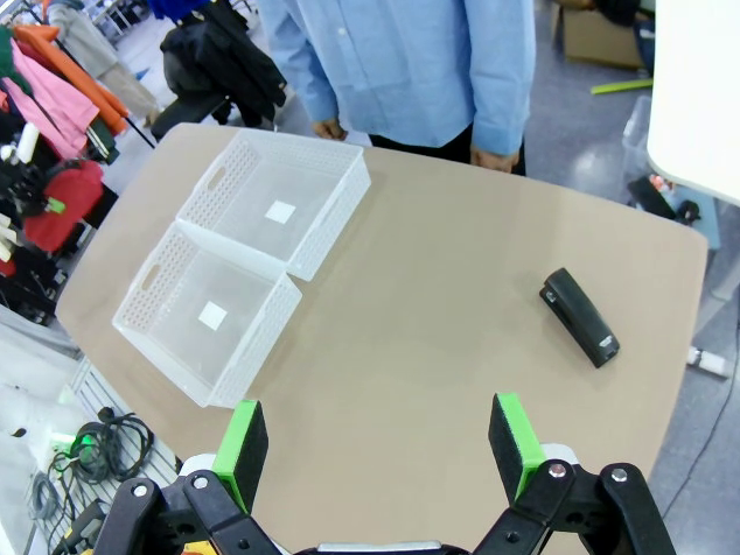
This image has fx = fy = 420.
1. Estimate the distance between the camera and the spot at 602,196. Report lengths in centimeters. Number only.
149.1
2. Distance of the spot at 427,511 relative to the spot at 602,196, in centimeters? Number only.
149.1
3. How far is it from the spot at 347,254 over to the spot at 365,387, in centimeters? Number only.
20.1
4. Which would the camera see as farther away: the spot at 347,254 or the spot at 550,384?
spot at 347,254
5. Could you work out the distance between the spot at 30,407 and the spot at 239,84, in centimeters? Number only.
190.9
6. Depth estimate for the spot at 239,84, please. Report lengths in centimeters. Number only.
206.3
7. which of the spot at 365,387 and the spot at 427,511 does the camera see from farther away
spot at 365,387
